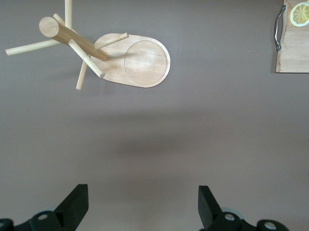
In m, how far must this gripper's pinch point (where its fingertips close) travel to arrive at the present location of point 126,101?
0.393

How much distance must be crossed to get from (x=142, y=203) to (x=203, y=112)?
13.79 inches

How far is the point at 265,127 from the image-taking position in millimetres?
567

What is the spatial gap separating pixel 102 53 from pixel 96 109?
0.160 metres

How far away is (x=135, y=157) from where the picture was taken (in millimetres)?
569

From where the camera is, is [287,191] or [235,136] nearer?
[235,136]

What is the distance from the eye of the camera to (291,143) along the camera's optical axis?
1.909 feet

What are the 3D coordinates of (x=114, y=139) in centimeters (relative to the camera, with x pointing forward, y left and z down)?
(55.6, 12.4, 6.6)

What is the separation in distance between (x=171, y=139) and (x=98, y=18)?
1.278 ft

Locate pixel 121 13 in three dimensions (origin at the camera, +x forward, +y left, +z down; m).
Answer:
(0.488, 0.091, -0.274)

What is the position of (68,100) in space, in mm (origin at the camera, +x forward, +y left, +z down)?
(527, 248, -49)

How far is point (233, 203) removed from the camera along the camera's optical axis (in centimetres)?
61.6

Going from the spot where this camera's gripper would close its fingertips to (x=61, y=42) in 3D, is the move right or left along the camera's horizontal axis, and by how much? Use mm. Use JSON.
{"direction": "left", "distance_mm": 122}

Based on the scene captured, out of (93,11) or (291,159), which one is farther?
(291,159)

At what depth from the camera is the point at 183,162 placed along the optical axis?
57.9 centimetres

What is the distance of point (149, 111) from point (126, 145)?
12.4 centimetres

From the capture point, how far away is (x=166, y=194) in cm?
59.9

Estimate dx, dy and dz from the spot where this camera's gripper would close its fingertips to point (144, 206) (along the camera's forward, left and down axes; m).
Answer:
(0.440, 0.028, 0.226)

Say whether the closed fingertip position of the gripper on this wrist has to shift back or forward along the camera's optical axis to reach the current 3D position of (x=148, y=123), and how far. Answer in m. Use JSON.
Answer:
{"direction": "forward", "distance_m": 0.386}

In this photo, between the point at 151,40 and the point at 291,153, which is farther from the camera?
the point at 291,153

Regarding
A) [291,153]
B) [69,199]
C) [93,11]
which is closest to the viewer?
[69,199]

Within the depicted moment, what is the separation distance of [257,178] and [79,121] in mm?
585

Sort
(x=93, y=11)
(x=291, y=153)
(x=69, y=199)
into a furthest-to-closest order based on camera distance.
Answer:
(x=291, y=153) → (x=93, y=11) → (x=69, y=199)

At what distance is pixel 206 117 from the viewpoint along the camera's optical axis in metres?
0.553

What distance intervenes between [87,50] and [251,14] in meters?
0.443

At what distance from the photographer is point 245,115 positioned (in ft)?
1.829

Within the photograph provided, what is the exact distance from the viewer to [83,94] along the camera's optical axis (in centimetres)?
52.6
